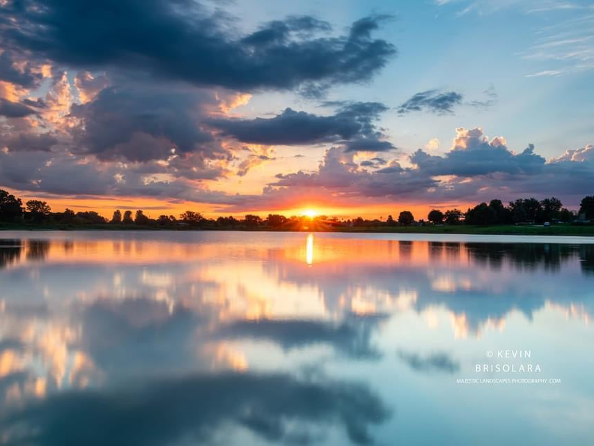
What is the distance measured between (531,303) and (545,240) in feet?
231

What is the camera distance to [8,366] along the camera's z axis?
921 centimetres

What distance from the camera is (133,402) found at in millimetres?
7357

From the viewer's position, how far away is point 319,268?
28854 mm

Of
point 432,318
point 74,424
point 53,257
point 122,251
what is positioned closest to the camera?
point 74,424

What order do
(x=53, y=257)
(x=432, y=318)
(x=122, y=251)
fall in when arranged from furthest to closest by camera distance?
1. (x=122, y=251)
2. (x=53, y=257)
3. (x=432, y=318)

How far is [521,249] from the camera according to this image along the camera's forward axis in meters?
50.1

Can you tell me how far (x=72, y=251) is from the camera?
1674 inches

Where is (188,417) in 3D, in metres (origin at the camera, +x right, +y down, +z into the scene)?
(-1.72, 3.08, 6.79)

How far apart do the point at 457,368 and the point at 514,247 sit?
52115mm

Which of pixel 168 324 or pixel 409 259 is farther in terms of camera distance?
pixel 409 259

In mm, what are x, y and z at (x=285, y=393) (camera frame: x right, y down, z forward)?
(-213, 3106, 7743)

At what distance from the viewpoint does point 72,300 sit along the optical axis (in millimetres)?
16583

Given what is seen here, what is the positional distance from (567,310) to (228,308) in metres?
12.6

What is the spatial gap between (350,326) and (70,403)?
25.1 feet

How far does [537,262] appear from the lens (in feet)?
111

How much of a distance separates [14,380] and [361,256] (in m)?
33.1

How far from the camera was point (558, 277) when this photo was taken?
24.7 m

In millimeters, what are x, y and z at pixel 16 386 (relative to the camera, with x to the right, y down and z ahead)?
(-5224, 3047, 8072)

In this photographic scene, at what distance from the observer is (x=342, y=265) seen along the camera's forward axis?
31.5 m

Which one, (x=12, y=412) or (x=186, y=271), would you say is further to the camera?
(x=186, y=271)

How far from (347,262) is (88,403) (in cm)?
2762

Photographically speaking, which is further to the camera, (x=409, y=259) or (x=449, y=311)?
(x=409, y=259)
